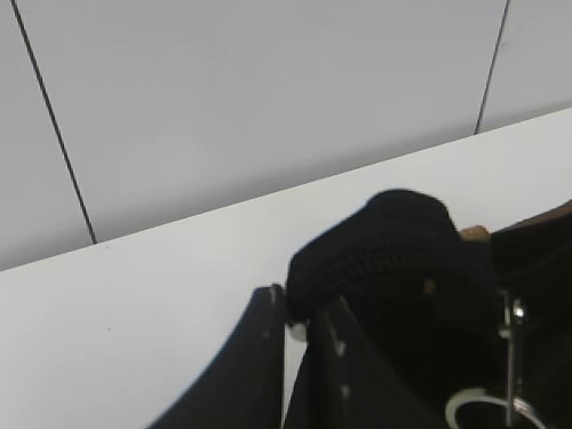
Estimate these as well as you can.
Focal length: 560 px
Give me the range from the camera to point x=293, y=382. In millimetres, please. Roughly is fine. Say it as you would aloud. Three hundred seventy-four millimetres
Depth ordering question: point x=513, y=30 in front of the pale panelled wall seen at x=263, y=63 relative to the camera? Nope
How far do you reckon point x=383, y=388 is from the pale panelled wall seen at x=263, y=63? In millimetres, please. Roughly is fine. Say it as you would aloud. Three hundred eighty-eight millimetres
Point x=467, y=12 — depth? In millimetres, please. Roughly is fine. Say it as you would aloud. Four hundred eighty-eight millimetres
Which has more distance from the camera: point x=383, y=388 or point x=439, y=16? Point x=439, y=16
